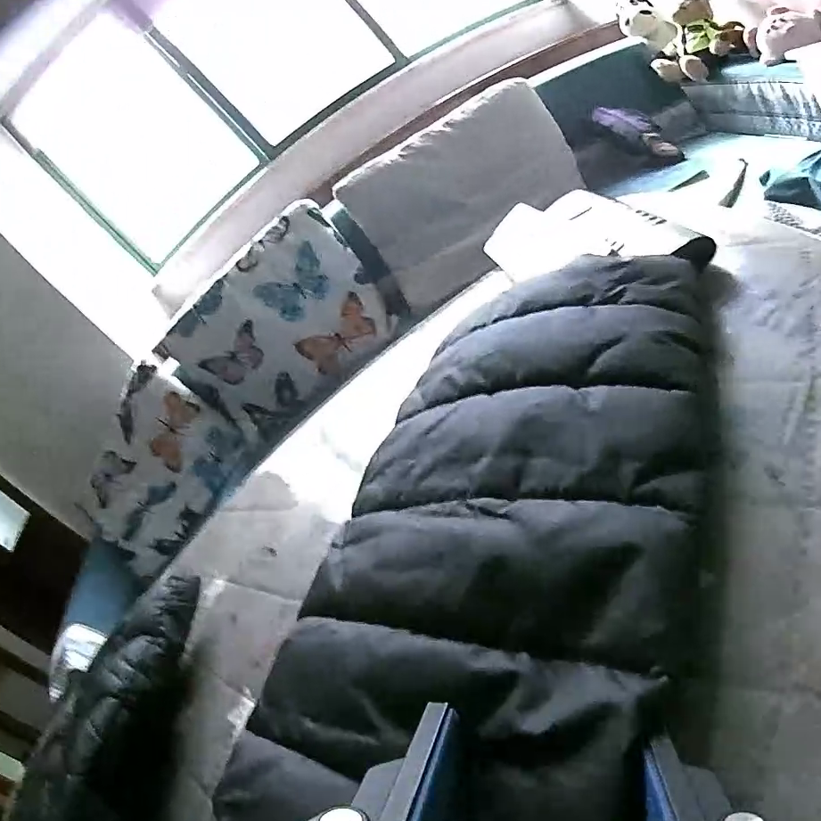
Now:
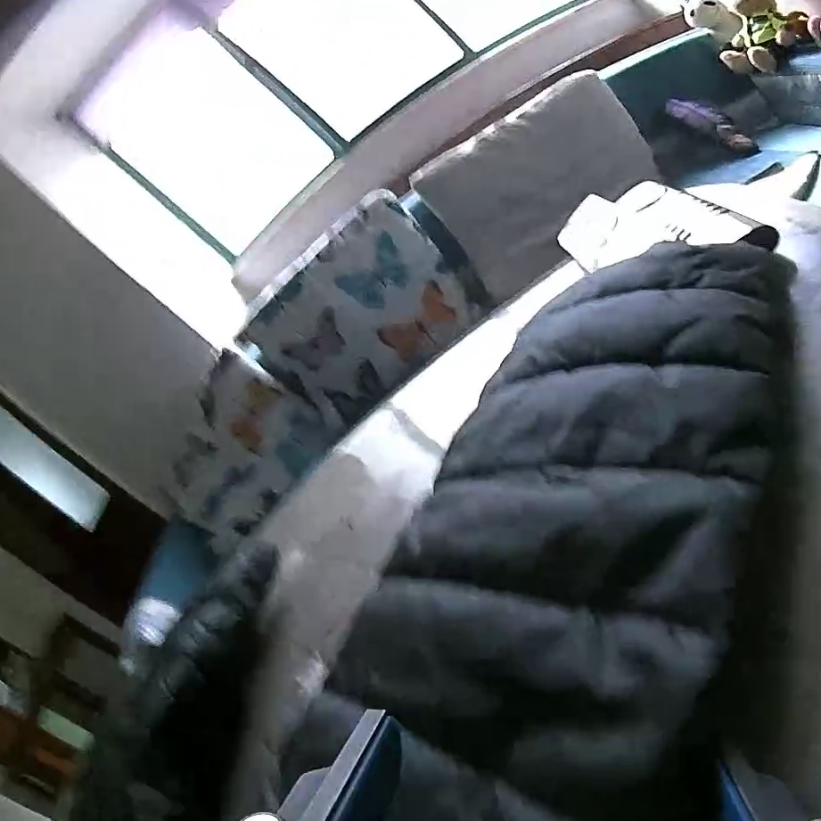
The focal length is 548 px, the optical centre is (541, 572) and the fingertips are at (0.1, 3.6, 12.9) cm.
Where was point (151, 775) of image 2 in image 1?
out of view
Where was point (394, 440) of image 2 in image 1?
[314, 457]
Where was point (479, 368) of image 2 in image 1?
[398, 385]
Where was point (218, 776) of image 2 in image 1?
out of view
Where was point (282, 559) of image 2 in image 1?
[204, 588]
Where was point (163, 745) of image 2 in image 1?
[93, 790]
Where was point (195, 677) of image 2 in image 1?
[121, 716]
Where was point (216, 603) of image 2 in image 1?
[138, 639]
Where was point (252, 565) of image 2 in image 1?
[175, 595]
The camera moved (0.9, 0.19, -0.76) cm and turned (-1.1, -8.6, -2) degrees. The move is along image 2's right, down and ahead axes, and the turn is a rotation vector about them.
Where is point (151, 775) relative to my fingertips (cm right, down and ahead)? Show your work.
In image 1: out of view, so can't triangulate
Estimated depth ≈ 20.2 cm
Right of the camera ≈ -18.9 cm
Down from the camera ≈ 9.8 cm
Offset = (right, down, depth) - fingertips = (-18.9, 9.8, 20.2) - (0.1, 3.6, 12.9) = (-19.0, 6.2, 7.3) cm
Would closing now pinch that exact spot? no
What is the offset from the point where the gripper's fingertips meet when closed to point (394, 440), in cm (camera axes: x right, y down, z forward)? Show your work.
In image 1: (314, 457)
Lens distortion: too large to triangulate
Estimated depth ≈ 30.2 cm
Right of the camera ≈ -8.5 cm
Down from the camera ≈ -7.6 cm
Offset = (right, down, depth) - fingertips = (-8.5, -7.6, 30.2) - (0.1, 3.6, 12.9) = (-8.6, -11.2, 17.3) cm
Would closing now pinch that exact spot? no
